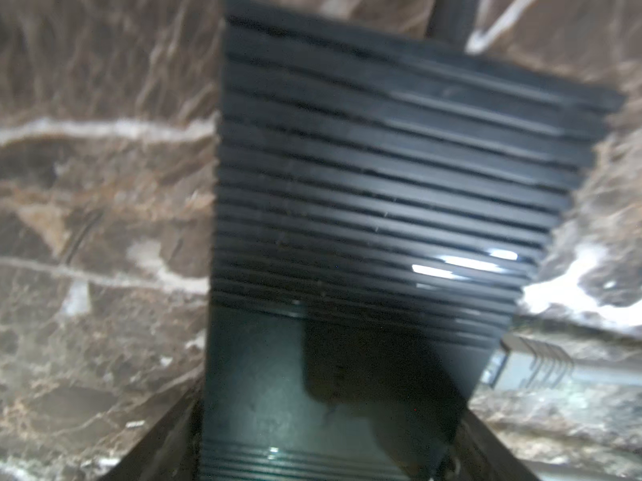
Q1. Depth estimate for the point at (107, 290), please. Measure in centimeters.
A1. 8.3

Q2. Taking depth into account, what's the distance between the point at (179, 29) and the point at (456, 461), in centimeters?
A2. 12.4

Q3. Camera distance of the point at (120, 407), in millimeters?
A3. 99

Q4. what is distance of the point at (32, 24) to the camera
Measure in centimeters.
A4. 6.1

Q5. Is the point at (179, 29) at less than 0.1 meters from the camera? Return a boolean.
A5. true

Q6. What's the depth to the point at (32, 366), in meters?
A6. 0.092

